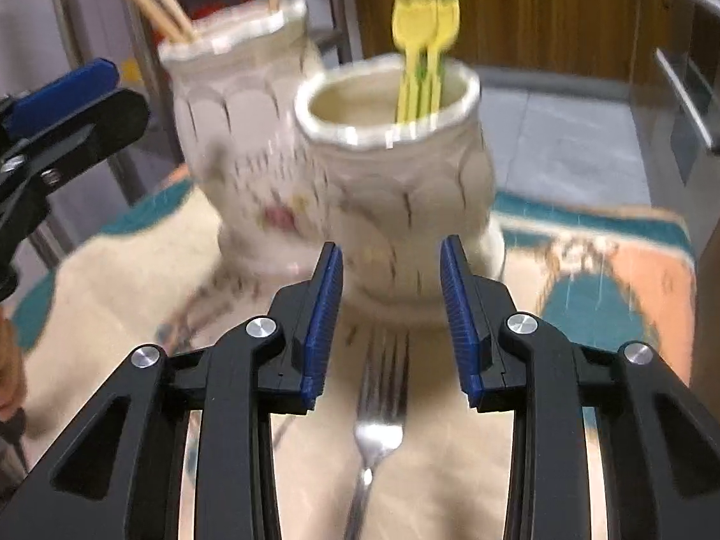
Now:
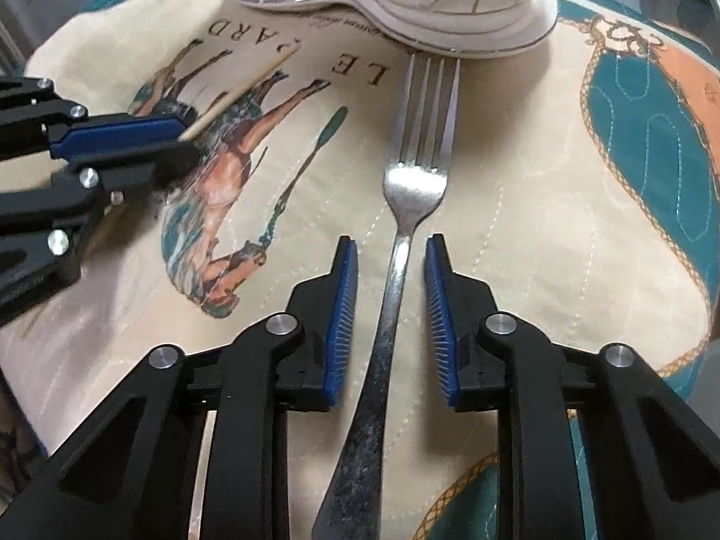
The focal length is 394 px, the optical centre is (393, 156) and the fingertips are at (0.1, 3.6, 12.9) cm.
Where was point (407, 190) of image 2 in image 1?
[371, 438]
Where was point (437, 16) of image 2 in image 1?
[391, 295]
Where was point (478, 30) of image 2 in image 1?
[426, 304]
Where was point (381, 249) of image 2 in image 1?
[350, 476]
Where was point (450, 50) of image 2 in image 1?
[404, 322]
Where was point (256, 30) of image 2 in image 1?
[251, 288]
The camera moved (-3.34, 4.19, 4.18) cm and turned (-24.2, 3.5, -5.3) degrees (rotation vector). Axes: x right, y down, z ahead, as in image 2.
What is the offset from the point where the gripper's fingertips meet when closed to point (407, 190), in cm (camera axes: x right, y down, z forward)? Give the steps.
Match in image 1: (371, 438)
Lens distortion: too large to triangulate
Depth ~ 14.1 cm
Right of the camera = (x - centre x) * depth / focal length = (407 - 393) * 14.1 / 394 = 0.5 cm
Down from the camera = (y - centre y) * depth / focal length = (190 - 156) * 14.1 / 394 = 1.2 cm
Offset = (right, down, depth) - fingertips = (0.5, 1.2, 14.1) - (0.1, 3.6, 12.9) = (0.4, -2.4, 1.2) cm
Between the fingers? no
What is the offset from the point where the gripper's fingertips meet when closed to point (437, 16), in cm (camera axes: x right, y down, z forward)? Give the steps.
Match in image 1: (391, 295)
Lens distortion: too large to triangulate
Depth ~ 15.3 cm
Right of the camera ~ 1.8 cm
Down from the camera ~ -5.7 cm
Offset = (right, down, depth) - fingertips = (1.8, -5.7, 15.3) - (0.1, 3.6, 12.9) = (1.7, -9.3, 2.4) cm
Between the fingers? no
